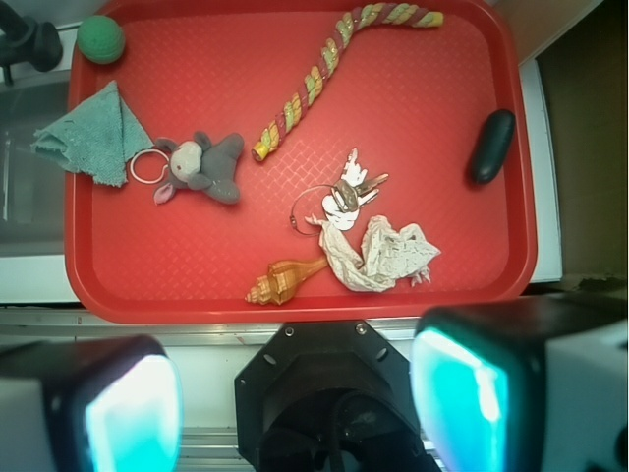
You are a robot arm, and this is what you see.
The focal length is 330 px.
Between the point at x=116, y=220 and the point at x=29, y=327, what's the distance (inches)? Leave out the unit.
5.8
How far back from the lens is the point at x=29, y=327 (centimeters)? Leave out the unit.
30.9
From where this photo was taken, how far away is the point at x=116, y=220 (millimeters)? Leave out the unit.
303
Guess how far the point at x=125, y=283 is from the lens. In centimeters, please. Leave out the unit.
30.1
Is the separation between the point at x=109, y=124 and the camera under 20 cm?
no
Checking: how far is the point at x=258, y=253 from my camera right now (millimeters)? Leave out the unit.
303
